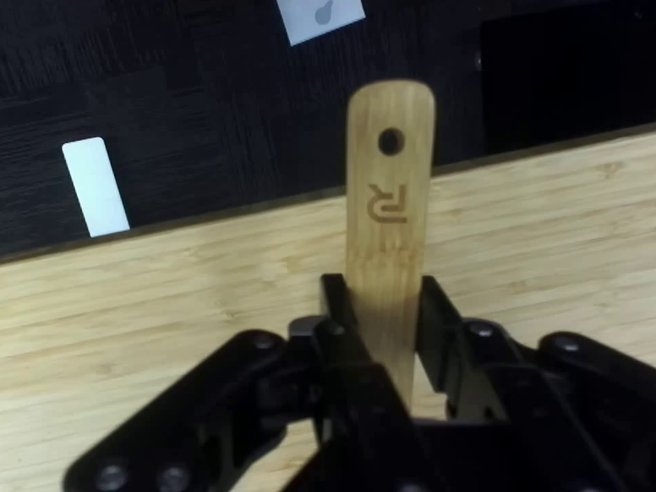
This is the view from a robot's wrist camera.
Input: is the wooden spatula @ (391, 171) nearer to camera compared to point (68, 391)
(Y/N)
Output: Y
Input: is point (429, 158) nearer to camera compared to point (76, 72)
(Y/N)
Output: Y
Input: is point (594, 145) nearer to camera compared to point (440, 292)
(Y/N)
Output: N
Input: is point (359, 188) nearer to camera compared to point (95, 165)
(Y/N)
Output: Y
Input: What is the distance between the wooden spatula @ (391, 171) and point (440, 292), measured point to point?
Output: Approximately 4.0 cm
